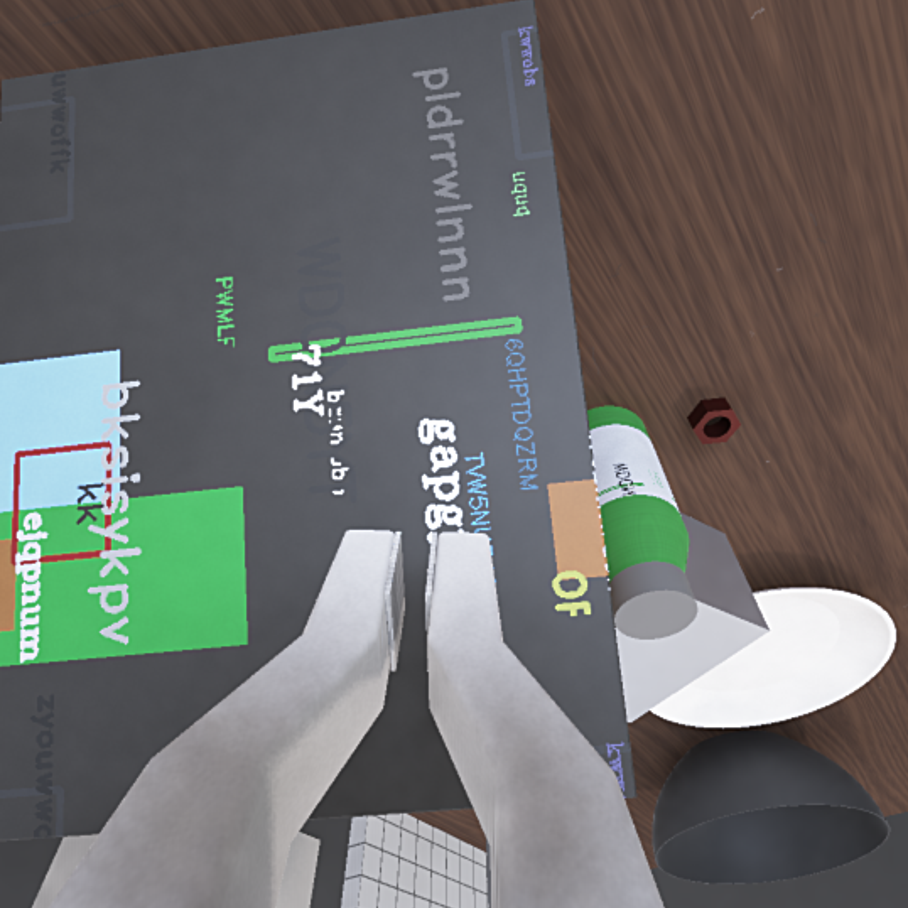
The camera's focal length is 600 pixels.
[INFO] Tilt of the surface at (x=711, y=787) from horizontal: 73 degrees
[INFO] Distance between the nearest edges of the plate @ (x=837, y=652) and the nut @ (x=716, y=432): 0.114m
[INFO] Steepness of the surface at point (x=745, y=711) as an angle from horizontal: 33 degrees
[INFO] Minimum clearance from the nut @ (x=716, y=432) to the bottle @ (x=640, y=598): 0.020m
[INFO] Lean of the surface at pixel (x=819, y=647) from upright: 90 degrees
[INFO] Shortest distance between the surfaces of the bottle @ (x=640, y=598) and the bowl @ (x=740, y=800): 0.281m
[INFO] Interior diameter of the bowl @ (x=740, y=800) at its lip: 0.174m
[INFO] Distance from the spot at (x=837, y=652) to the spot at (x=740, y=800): 0.127m
